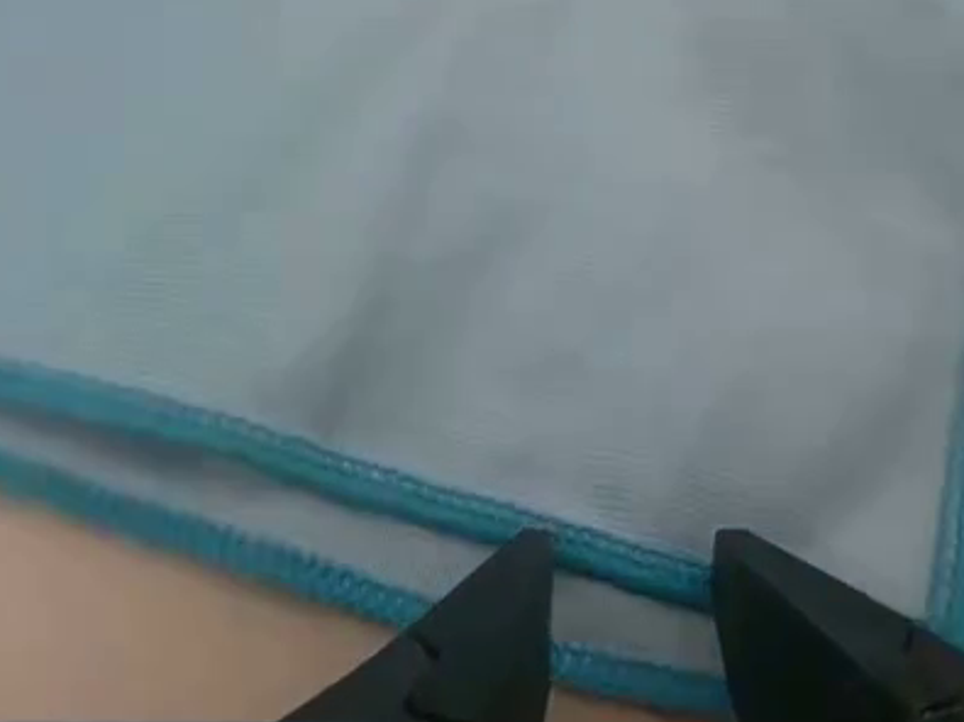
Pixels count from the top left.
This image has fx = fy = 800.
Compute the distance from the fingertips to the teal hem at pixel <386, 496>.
Approx. 0.04m.

